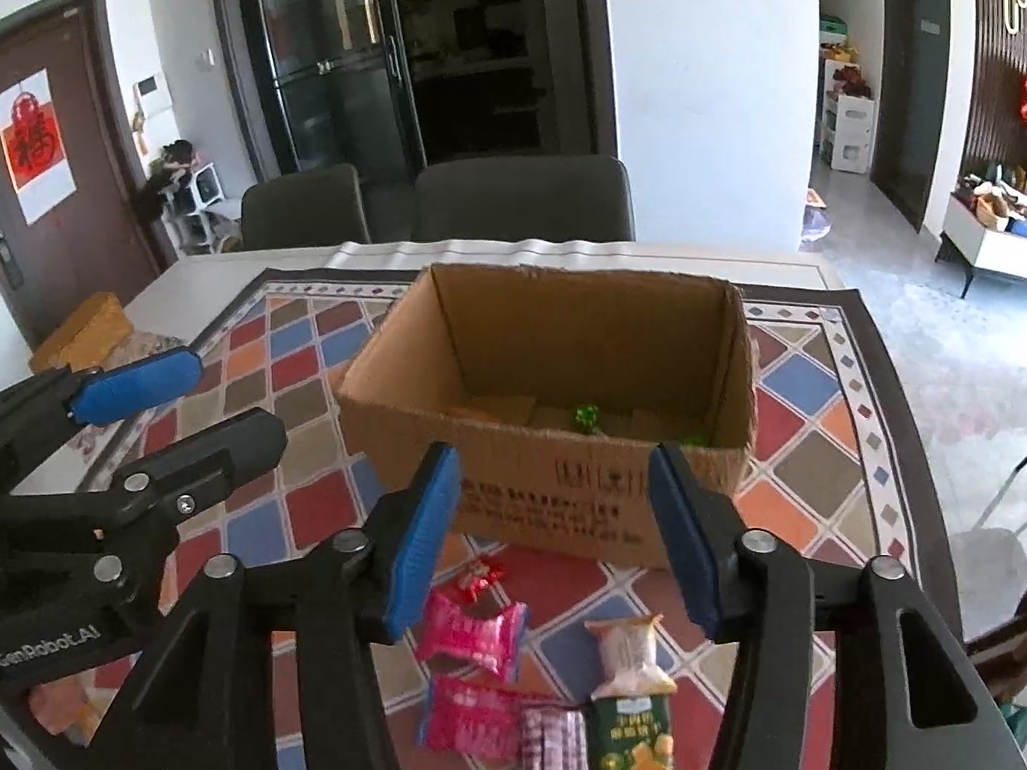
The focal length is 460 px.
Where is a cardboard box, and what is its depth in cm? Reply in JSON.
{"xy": [486, 361], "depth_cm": 40.0}
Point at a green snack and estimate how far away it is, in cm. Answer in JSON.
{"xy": [586, 415], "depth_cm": 37.9}
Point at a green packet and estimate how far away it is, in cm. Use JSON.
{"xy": [619, 719], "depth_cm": 19.9}
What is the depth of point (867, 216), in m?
2.26
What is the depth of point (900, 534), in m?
0.26
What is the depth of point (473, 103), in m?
2.80
